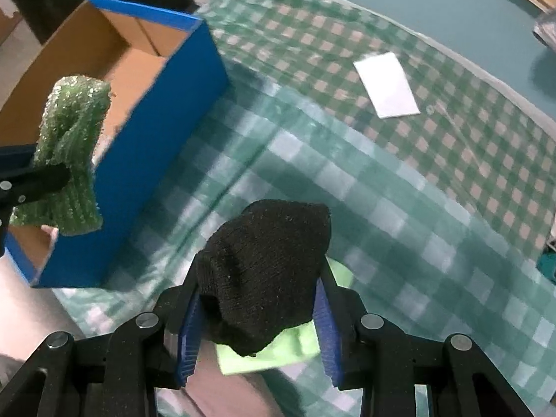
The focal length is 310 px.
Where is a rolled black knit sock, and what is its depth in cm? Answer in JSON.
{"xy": [268, 263], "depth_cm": 10.4}
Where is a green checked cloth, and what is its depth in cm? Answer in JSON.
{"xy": [422, 223], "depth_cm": 29.1}
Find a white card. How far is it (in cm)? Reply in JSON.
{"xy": [390, 84], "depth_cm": 68.6}
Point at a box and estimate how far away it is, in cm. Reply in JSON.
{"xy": [154, 143], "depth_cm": 29.6}
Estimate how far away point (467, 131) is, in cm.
63.9
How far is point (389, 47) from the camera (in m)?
0.706
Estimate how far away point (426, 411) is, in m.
0.227
